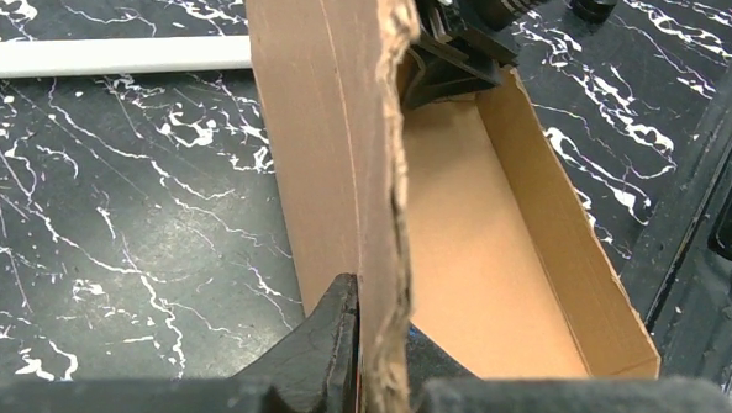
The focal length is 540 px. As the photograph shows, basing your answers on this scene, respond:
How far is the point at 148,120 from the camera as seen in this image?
1.346ft

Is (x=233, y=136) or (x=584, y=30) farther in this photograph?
(x=584, y=30)

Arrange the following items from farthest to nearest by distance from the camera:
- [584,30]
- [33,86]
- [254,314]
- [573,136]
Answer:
[584,30] → [573,136] → [33,86] → [254,314]

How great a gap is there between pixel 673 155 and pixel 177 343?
43.4 centimetres

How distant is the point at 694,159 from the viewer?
0.470 meters

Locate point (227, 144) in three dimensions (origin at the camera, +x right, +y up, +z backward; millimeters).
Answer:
(-105, 47, -409)

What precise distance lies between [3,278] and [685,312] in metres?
0.480

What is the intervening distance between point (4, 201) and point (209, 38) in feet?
0.624

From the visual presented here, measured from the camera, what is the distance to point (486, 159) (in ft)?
1.424

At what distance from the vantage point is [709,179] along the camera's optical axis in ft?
1.516

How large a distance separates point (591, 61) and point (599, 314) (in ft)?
0.876

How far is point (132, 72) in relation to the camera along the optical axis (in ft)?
1.377

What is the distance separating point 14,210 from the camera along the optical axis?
0.362 m

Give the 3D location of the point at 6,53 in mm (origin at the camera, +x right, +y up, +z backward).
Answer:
(-264, 112, -394)

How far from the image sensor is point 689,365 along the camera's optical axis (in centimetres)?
38.3

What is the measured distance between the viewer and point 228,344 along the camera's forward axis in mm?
339

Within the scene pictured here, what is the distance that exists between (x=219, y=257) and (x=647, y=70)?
43.5cm

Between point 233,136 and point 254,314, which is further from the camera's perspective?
point 233,136

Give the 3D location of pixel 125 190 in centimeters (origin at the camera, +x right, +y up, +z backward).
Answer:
(-17.1, 1.1, -38.0)

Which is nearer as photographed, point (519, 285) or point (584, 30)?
point (519, 285)

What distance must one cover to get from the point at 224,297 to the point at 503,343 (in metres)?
0.193

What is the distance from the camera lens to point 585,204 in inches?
16.92

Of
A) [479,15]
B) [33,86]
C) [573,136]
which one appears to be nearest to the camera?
[479,15]
